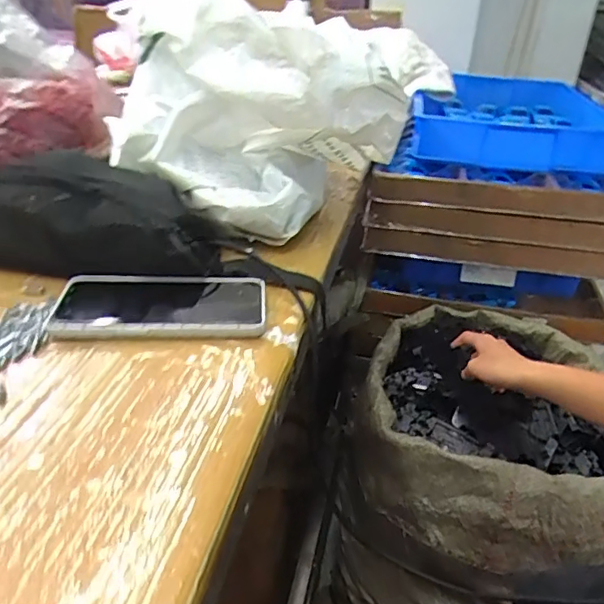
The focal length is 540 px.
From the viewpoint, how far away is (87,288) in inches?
18.84

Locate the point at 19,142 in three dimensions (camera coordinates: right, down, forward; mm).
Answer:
(-317, -179, 626)

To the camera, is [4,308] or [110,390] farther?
[4,308]

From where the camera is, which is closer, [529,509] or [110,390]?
[110,390]

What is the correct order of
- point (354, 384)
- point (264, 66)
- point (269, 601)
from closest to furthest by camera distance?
point (264, 66)
point (269, 601)
point (354, 384)

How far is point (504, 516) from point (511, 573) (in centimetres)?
10.0

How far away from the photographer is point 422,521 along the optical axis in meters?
0.67

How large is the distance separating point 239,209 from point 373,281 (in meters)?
0.59

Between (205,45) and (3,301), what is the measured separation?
1.063ft

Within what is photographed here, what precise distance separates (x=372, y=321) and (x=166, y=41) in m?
0.63

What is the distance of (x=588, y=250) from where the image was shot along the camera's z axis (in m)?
0.89

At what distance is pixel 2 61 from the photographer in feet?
2.12

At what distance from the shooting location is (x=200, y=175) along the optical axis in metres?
0.57

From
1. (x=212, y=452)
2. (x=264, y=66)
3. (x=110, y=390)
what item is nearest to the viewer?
(x=212, y=452)

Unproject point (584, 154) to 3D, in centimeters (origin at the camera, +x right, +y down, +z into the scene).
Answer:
(48.9, -25.5, 90.6)

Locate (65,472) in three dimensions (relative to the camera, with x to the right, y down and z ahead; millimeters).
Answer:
(-136, 99, 314)

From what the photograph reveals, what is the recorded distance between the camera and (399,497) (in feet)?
2.26

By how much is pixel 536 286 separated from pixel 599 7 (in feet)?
3.49

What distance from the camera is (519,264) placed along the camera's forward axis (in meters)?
0.94

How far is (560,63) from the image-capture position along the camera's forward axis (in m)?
1.58

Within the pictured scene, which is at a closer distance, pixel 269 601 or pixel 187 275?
pixel 187 275

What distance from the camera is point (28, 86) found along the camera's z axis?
647 millimetres

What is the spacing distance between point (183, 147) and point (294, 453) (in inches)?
19.58
